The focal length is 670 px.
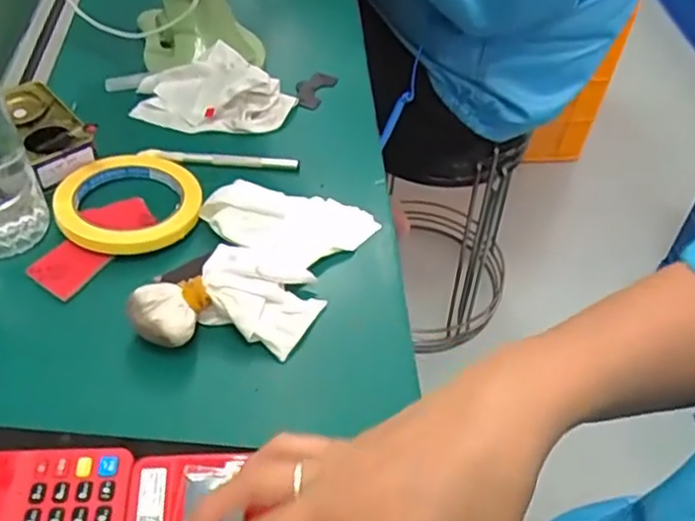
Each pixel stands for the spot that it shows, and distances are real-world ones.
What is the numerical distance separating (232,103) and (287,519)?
1.294 feet

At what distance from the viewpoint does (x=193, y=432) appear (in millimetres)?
383

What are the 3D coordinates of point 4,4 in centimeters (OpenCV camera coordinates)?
(-62.1, -46.3, 119.0)

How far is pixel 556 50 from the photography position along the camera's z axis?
0.839 metres

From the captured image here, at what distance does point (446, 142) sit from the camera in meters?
0.946

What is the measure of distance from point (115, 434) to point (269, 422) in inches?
3.46

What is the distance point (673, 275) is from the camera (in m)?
0.364

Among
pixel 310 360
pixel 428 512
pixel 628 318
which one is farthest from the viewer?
pixel 310 360

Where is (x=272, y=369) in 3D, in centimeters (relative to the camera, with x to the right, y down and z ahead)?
(-4.7, 6.8, 41.7)

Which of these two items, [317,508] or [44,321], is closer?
[317,508]

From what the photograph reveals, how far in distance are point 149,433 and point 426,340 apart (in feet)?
3.051

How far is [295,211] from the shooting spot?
18.91 inches

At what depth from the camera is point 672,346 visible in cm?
32.5

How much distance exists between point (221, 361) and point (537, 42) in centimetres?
61.0

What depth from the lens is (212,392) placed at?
1.318ft

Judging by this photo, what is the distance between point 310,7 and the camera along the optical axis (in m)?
0.768

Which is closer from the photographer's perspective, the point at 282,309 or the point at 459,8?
the point at 282,309

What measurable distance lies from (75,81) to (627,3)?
0.641 metres

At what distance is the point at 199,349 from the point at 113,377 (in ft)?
0.178

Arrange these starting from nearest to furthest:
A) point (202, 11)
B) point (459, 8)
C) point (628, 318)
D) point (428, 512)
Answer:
point (428, 512)
point (628, 318)
point (202, 11)
point (459, 8)

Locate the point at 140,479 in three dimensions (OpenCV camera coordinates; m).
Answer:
(-0.105, 0.110, 0.334)

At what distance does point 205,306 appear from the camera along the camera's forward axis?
1.382ft

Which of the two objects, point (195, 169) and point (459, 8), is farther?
point (459, 8)
